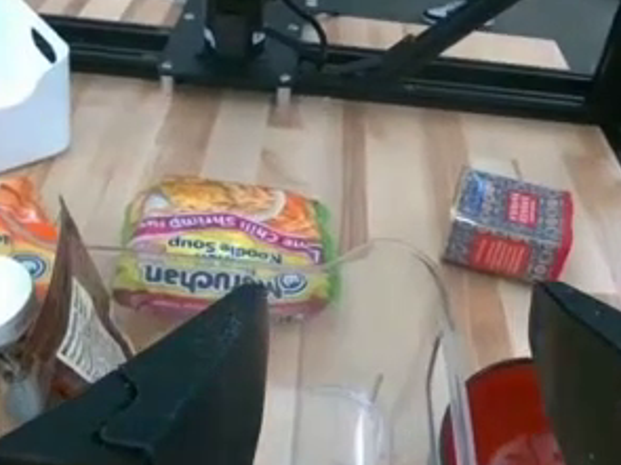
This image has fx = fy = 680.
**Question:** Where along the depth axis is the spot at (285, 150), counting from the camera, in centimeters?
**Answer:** 57.3 centimeters

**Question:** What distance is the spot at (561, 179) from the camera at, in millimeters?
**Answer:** 575 millimeters

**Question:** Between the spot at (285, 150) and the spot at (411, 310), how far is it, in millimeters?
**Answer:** 193 millimeters

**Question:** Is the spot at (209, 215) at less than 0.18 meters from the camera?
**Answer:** No

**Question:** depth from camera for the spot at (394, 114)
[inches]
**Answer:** 24.9 inches

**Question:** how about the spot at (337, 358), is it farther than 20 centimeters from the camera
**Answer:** Yes

